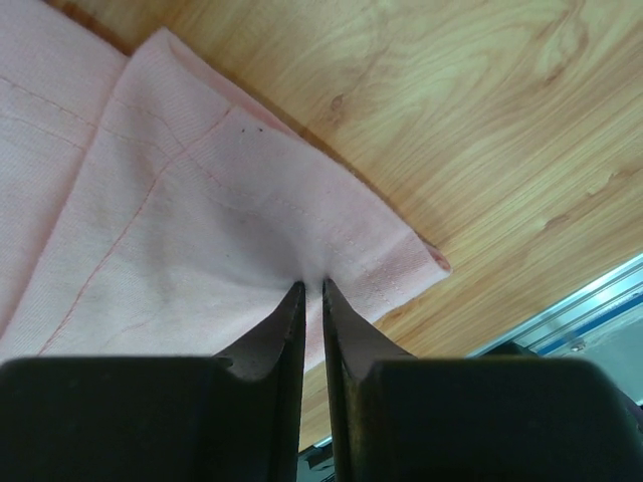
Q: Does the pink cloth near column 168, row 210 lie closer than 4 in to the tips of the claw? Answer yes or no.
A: Yes.
